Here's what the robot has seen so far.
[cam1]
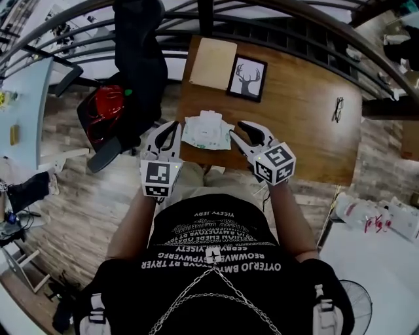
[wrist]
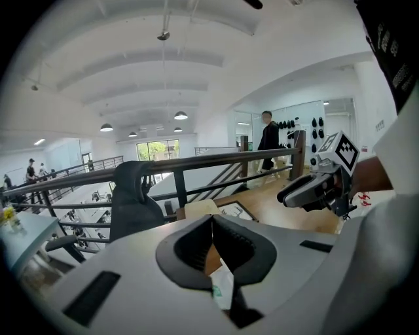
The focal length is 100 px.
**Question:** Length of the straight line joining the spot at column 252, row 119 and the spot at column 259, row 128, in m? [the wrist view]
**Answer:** Approximately 0.51 meters

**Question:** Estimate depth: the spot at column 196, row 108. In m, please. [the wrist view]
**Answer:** Approximately 5.16 meters

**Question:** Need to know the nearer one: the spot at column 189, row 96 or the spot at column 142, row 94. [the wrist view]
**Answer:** The spot at column 142, row 94

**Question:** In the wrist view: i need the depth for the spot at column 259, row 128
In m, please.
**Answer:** Approximately 3.75 meters

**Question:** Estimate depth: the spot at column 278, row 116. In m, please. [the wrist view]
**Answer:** Approximately 2.93 meters

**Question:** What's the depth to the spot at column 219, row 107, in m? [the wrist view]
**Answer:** Approximately 2.99 meters

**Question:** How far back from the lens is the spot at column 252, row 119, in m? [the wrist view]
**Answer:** Approximately 3.59 meters

